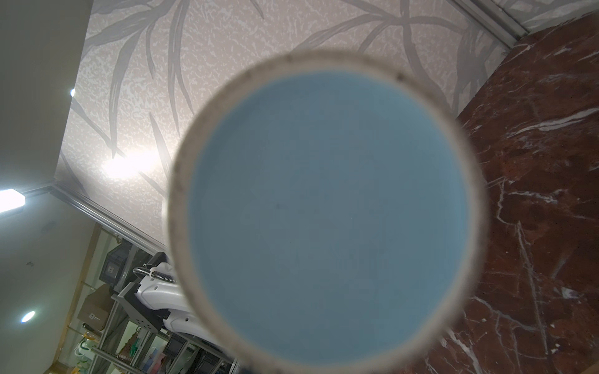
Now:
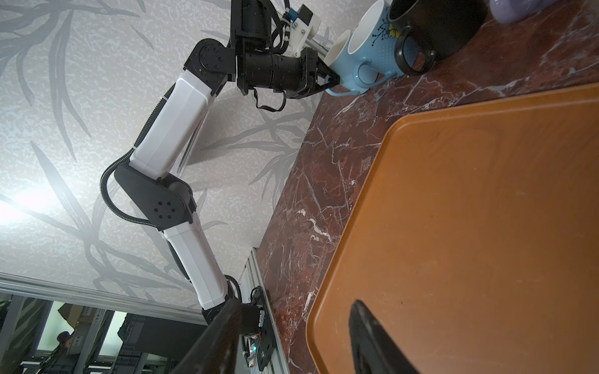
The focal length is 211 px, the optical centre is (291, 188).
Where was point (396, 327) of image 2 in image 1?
out of view
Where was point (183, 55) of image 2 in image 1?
[294, 26]
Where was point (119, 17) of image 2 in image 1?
out of view
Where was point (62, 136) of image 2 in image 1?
[172, 110]
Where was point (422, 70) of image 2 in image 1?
out of view
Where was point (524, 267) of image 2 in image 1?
out of view
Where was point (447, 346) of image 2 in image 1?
out of view
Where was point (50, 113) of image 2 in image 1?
[165, 87]
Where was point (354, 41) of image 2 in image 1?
out of view
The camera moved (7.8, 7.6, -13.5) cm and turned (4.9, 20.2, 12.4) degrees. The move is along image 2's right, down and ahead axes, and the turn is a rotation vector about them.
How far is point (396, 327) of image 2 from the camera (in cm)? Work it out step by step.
Same point in image 1: out of view, so can't triangulate
Depth by eye ≈ 23.8 cm
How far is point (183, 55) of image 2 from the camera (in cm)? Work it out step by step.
Same point in image 1: (294, 26)
Lens distortion: small, but non-square pixels can throw off triangulation
Depth by eye ≈ 65.6 cm
